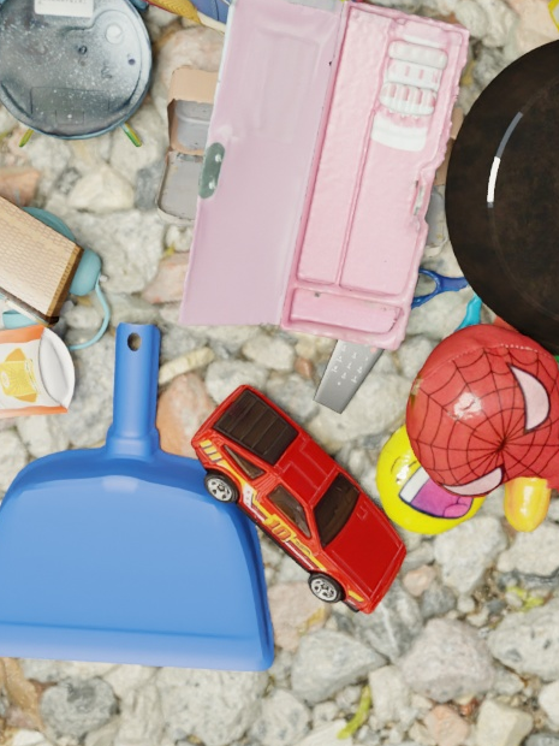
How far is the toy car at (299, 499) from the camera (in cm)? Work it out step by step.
Endpoints: (209, 415), (388, 588)
True size: about 18.7 cm
Size in the image = sqrt((388 - 209)^2 + (588 - 415)^2) = 249 px
Focal length: about 1100 px
Depth = focal length * true size / size in the image = 1100 * 18.7 / 249 = 82.6 cm
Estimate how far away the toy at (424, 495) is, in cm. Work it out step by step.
Endpoints: (384, 443), (469, 518)
True size: about 8.8 cm
Size in the image = sqrt((469 - 384)^2 + (518 - 443)^2) = 113 px
Depth = focal length * true size / size in the image = 1100 * 8.8 / 113 = 85.7 cm
